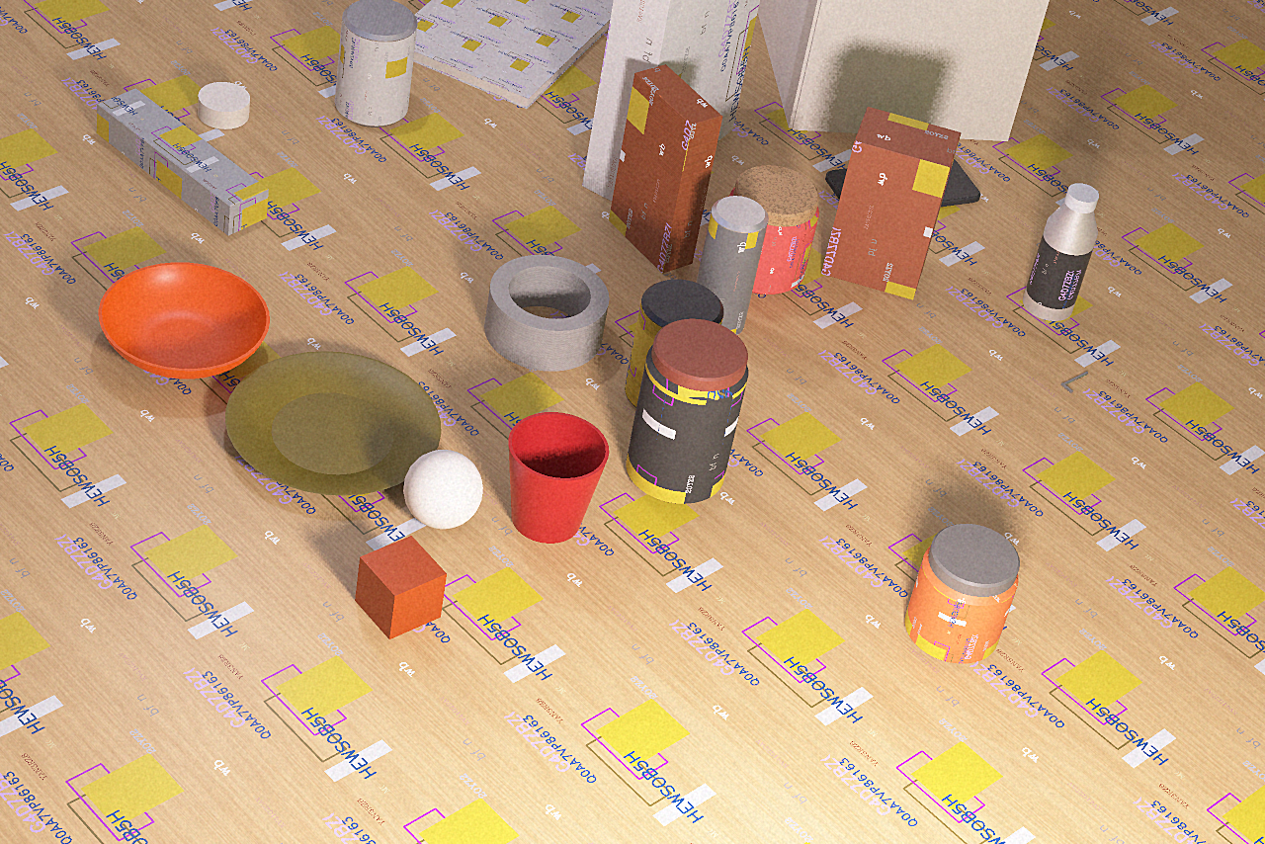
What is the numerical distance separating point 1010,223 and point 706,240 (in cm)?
41.1

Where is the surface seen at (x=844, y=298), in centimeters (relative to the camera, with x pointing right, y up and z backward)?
(20.4, 11.9, -258.2)

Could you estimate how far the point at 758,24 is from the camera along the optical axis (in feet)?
9.597

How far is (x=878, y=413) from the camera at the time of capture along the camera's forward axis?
8.074 feet

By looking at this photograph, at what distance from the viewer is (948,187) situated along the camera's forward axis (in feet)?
8.966

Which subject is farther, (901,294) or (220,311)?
(901,294)

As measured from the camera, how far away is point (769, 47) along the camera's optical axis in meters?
2.882

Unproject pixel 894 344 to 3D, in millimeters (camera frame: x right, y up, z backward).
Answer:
(249, 74, -2541)

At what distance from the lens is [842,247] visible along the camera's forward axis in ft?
8.463

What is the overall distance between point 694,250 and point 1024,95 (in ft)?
1.712

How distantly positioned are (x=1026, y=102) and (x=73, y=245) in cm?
104.5

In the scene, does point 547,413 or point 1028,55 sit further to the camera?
point 1028,55

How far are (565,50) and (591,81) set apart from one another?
0.045 metres

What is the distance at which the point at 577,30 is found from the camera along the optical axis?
9.316 ft

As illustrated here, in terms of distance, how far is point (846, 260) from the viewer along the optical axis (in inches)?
101.87

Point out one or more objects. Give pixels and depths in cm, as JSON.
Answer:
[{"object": "box", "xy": [664, 168], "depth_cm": 251.1}, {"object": "can", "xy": [376, 62], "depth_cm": 262.1}]

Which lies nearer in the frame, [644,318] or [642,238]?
[644,318]

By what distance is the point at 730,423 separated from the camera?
2.282 metres
